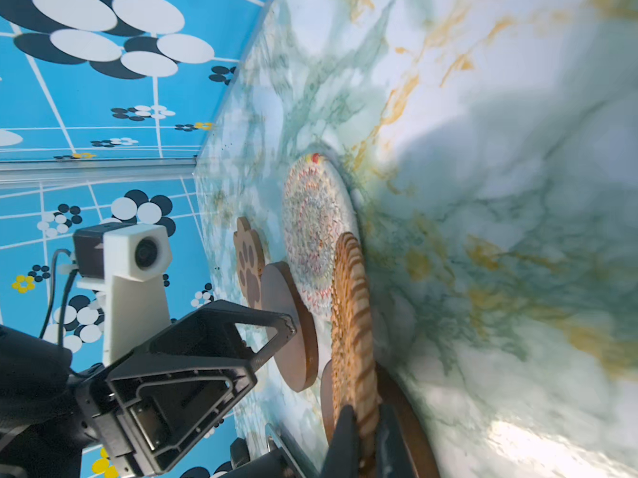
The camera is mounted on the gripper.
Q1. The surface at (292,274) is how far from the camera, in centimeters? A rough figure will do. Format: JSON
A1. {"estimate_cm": 26}

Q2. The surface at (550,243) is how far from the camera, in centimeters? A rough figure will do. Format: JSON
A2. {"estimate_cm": 8}

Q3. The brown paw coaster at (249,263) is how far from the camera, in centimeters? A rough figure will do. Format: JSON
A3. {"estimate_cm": 38}

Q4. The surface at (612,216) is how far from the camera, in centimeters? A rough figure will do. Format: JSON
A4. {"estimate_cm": 7}

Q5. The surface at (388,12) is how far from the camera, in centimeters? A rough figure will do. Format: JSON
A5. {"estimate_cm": 13}

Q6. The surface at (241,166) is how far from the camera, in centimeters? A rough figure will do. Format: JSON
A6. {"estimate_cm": 38}

